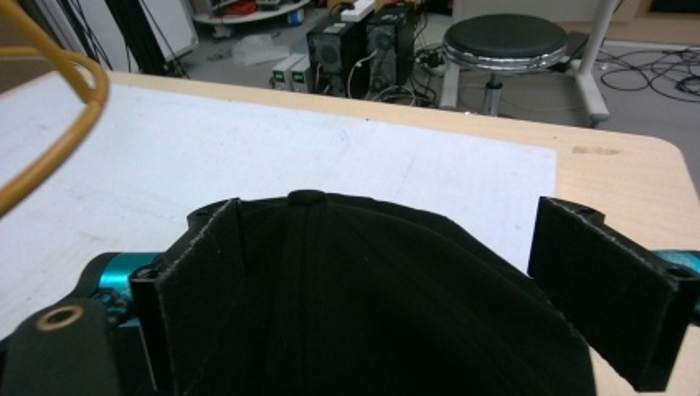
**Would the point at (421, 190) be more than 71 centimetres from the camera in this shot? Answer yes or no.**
no

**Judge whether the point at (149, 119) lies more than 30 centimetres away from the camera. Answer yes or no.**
yes

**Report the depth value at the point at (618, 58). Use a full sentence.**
Seen from the camera, the point at (618, 58) lies at a depth of 181.8 centimetres.

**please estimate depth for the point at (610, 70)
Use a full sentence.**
From the viewpoint of this photo, the point at (610, 70) is 174.3 centimetres away.

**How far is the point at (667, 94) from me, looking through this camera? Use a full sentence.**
The camera is separated from the point at (667, 94) by 153.4 centimetres.

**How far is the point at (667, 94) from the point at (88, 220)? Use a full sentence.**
The distance from the point at (667, 94) to the point at (88, 220) is 206.2 centimetres.

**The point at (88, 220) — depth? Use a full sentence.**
The point at (88, 220) appears at a camera distance of 32.9 centimetres.

